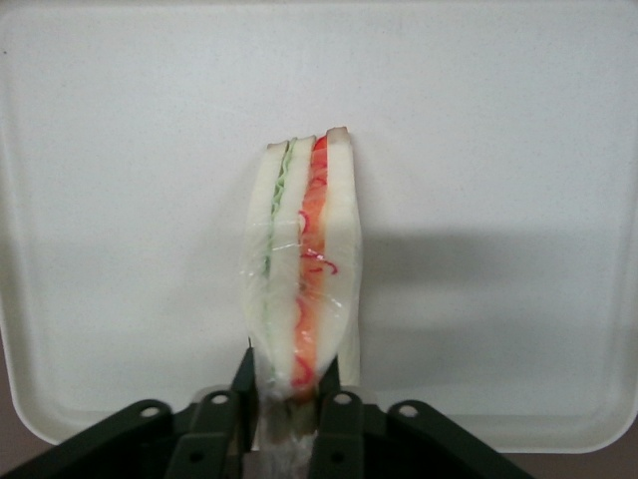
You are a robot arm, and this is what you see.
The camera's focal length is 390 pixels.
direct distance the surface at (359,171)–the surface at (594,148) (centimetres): 12.9
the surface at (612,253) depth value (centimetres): 22.1
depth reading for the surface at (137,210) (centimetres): 22.4
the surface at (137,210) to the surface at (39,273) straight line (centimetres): 7.5
